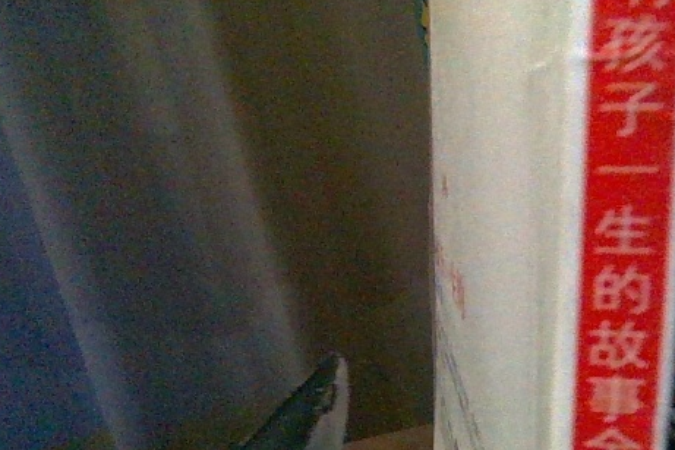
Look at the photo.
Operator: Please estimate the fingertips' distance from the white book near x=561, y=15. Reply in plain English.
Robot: From the fingertips, the distance to the white book near x=561, y=15 comes to 0.061 m.
